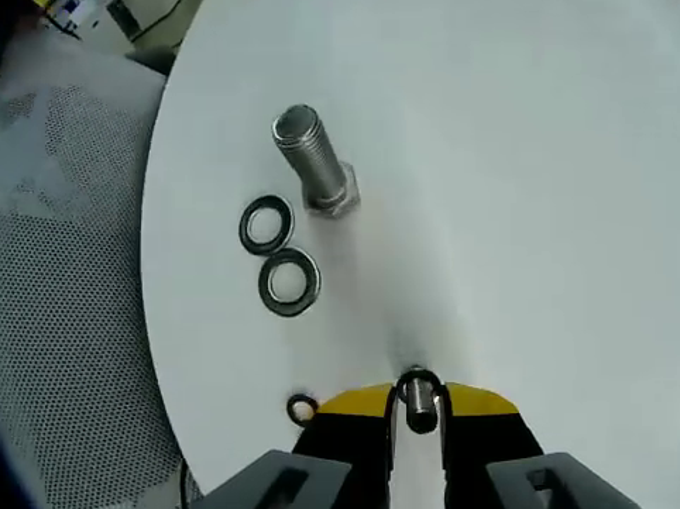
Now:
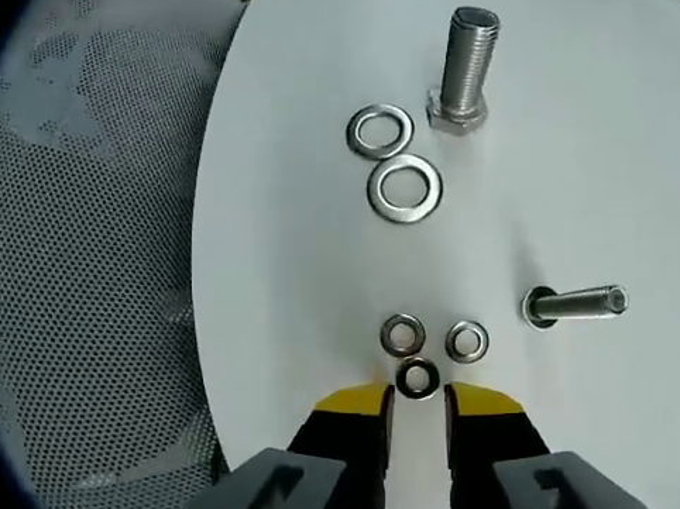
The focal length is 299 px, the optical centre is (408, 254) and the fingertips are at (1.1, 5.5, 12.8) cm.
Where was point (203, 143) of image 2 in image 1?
[141, 229]
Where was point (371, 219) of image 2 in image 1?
[265, 312]
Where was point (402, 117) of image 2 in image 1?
[285, 208]
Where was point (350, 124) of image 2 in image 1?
[242, 221]
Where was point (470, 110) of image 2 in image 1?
[336, 197]
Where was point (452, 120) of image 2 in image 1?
[321, 208]
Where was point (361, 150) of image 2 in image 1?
[251, 246]
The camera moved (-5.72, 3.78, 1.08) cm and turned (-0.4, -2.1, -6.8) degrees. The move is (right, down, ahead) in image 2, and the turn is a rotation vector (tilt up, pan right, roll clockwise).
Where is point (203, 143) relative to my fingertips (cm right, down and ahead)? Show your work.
In image 1: (141, 229)
Lens distortion: too large to triangulate
Estimated depth ≈ 15.0 cm
Right of the camera ≈ -13.2 cm
Down from the camera ≈ -7.2 cm
From the fingertips = (right, down, depth) − fingertips = (-13.2, -7.2, 15.0) − (1.1, 5.5, 12.8) = (-14.3, -12.7, 2.2) cm
If I closed now, would that point be between the fingertips? no
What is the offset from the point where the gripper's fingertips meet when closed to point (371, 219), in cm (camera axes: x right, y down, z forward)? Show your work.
In image 1: (265, 312)
Lens distortion: too large to triangulate
Estimated depth ≈ 13.8 cm
Right of the camera = (x − centre x) × depth ÷ focal length = (371 − 408) × 13.8 ÷ 299 = -1.7 cm
Down from the camera = (y − centre y) × depth ÷ focal length = (219 − 254) × 13.8 ÷ 299 = -1.6 cm
From the fingertips = (right, down, depth) − fingertips = (-1.7, -1.6, 13.8) − (1.1, 5.5, 12.8) = (-2.8, -7.1, 1.0) cm
If I closed now, would that point be between the fingertips? no
